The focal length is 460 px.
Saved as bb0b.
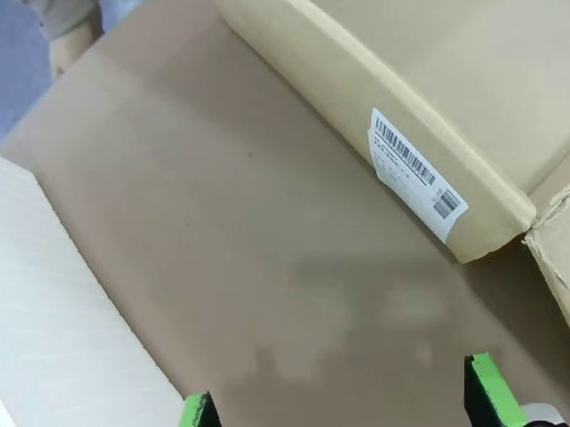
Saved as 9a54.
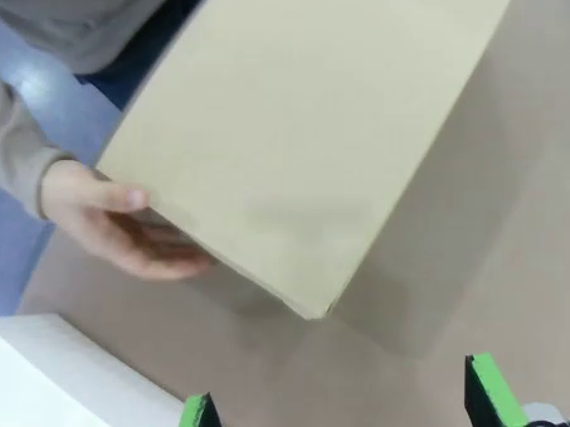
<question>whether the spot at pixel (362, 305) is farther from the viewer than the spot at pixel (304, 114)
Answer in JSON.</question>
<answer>{"estimate": true}</answer>
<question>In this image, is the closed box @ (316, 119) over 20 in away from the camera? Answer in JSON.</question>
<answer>{"estimate": false}</answer>
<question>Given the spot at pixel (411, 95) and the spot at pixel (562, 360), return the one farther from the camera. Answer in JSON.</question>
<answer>{"estimate": "spot at pixel (562, 360)"}</answer>
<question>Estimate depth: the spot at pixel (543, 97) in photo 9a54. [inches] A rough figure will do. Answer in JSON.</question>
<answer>{"estimate_in": 17}</answer>
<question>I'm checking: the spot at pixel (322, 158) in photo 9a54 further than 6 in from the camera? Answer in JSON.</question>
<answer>{"estimate": true}</answer>
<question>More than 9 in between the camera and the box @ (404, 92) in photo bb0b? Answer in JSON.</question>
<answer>{"estimate": false}</answer>
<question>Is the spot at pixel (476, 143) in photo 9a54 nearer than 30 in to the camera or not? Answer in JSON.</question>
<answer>{"estimate": true}</answer>
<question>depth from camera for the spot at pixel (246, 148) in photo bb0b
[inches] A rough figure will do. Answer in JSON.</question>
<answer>{"estimate_in": 11}</answer>
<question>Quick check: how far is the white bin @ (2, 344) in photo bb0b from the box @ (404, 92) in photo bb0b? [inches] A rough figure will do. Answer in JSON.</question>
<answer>{"estimate_in": 7}</answer>
